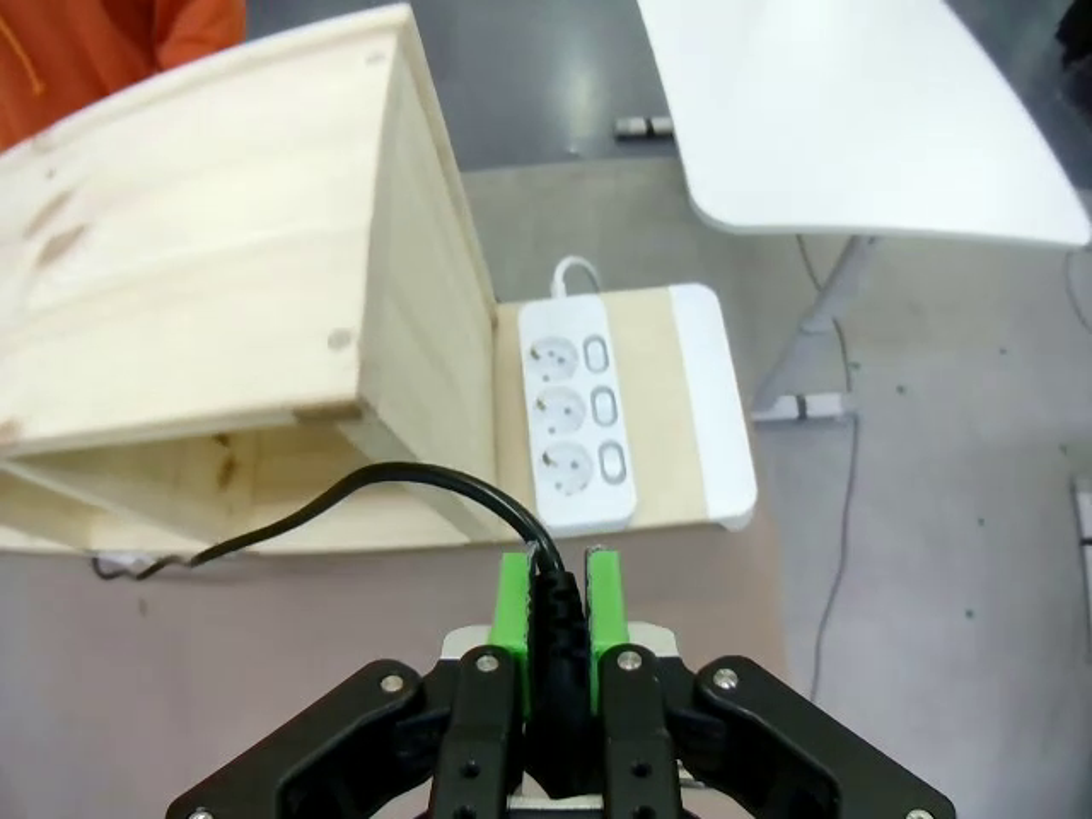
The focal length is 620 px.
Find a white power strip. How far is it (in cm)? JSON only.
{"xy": [582, 464], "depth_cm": 42.6}
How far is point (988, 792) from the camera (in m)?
1.066
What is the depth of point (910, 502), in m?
1.352
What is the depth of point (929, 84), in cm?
68.6
